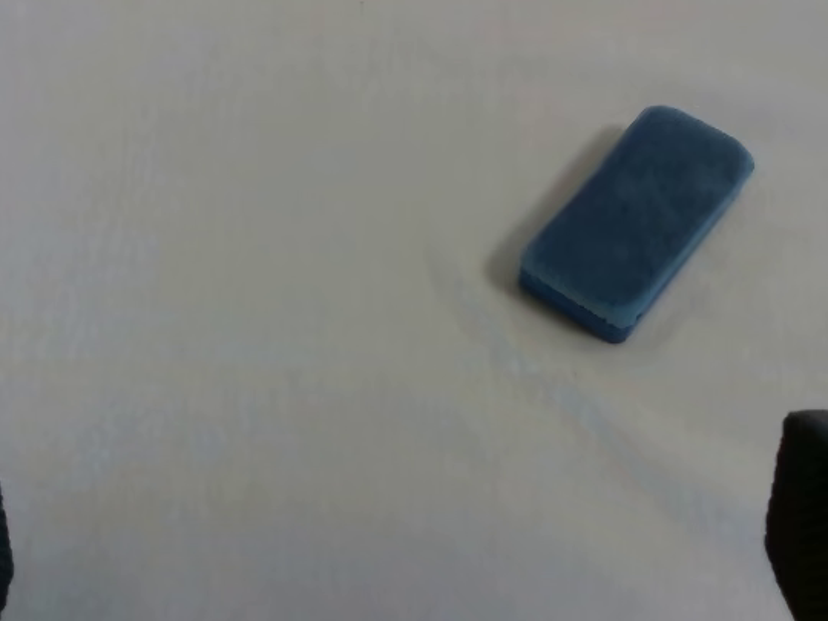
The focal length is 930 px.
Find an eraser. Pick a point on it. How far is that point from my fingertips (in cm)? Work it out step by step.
Where the fingertips would meet: pixel (388, 493), depth ≈ 12.0 cm
Eraser: pixel (637, 235), depth ≈ 39.0 cm
Forward = object depth − fingertip depth = 39.0 − 12.0 = 27.0 cm
Right of the fingertips ≈ 11.1 cm
Down from the fingertips ≈ -4.5 cm
Straight-line distance = √(forward² + right² + down²) = √(27.0² + 11.1² + (-4.5)²) = 29.5 cm
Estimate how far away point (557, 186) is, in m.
0.43
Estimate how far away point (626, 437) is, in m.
0.37
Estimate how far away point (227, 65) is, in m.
0.46
